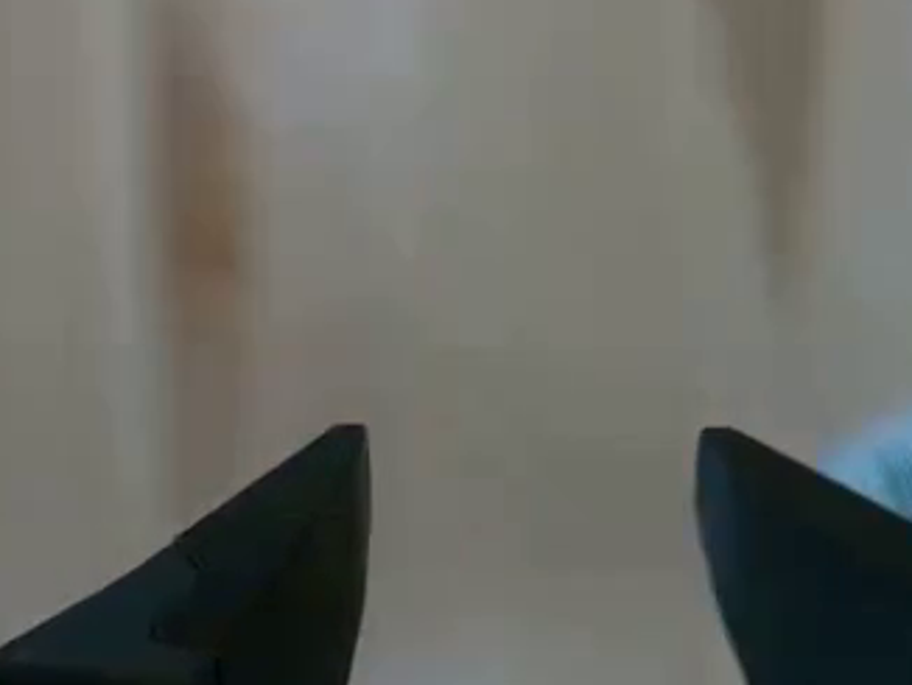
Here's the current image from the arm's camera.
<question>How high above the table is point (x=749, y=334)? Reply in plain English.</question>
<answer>It's 0.000m up.</answer>
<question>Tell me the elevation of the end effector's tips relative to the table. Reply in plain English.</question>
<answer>The tips are 0.044m up.</answer>
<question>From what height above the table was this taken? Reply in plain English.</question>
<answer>It's 0.152m up.</answer>
